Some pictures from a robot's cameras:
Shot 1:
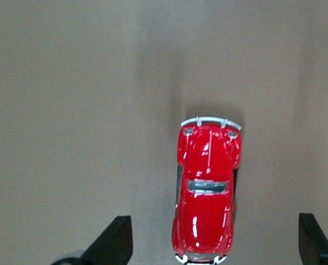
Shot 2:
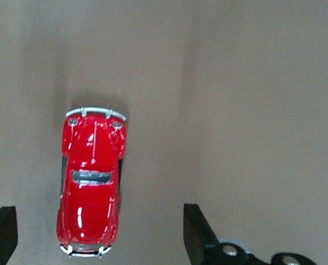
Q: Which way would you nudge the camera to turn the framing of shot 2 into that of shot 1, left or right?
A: left
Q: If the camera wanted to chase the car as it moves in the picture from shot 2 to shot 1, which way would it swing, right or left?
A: right
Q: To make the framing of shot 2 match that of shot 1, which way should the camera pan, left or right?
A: left
